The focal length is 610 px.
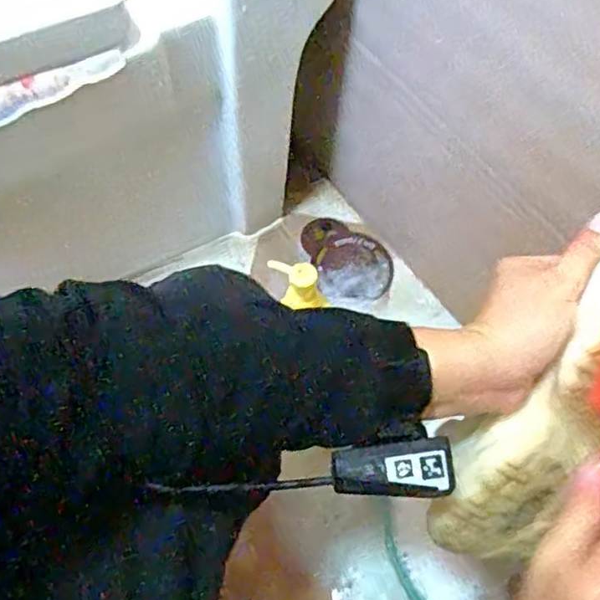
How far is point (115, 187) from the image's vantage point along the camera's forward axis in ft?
2.35

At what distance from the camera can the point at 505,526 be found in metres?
0.42

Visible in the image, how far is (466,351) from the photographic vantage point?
0.37 metres

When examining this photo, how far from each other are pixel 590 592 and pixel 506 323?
0.15m

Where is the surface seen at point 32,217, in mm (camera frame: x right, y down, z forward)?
(-291, -89, 680)

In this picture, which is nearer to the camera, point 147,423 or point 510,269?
point 147,423

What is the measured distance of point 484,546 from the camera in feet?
1.42

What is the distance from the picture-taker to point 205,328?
33.9 cm

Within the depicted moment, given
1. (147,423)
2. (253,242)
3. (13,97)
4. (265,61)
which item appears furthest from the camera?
(253,242)

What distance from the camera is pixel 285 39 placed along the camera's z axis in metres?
0.68

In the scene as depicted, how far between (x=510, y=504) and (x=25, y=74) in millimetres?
528

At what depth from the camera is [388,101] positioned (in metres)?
0.82

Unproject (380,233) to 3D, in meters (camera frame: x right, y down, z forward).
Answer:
(0.125, -0.102, 0.945)

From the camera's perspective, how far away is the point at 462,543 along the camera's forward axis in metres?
0.43

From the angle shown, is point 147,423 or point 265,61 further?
point 265,61

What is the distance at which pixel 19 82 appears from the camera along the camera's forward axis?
1.796 feet

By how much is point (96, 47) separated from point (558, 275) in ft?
1.47

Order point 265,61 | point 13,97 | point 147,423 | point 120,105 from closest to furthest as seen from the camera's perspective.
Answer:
point 147,423, point 13,97, point 120,105, point 265,61

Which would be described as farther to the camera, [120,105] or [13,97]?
[120,105]

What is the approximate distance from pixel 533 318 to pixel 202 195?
0.54 m

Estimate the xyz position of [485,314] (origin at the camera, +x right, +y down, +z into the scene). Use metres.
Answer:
(0.117, 0.009, 0.380)

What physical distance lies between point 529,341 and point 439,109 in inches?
19.99

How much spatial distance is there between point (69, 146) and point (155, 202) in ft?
0.53
